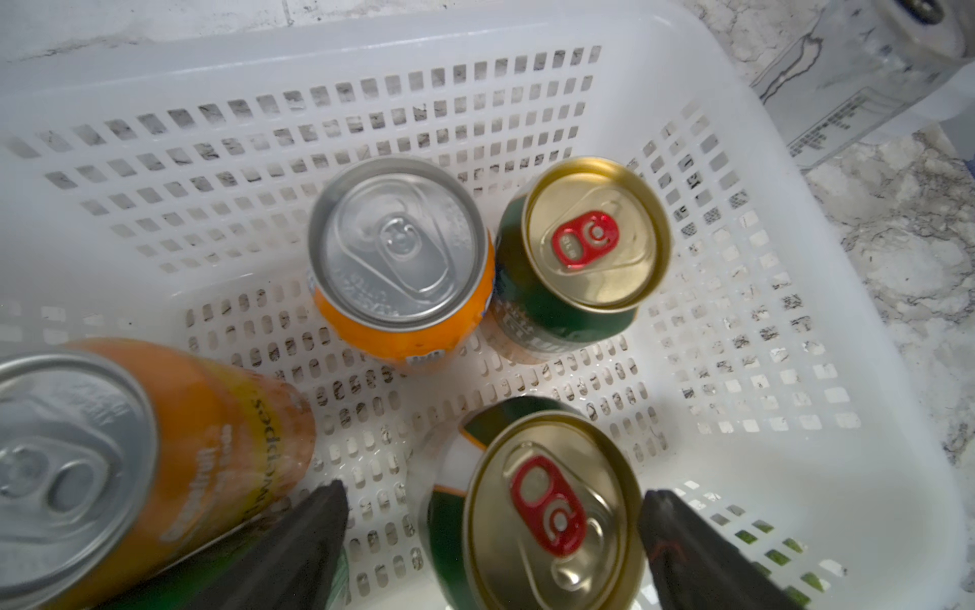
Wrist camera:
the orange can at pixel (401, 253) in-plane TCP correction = left 3cm, up 6cm
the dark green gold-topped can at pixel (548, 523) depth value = 9cm
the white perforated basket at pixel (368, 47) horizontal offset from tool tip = left 5cm
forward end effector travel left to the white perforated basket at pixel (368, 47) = 11cm
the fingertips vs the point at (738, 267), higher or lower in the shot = lower
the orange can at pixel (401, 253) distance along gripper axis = 4cm
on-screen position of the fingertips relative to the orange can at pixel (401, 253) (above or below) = below
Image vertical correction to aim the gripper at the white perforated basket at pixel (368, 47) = up
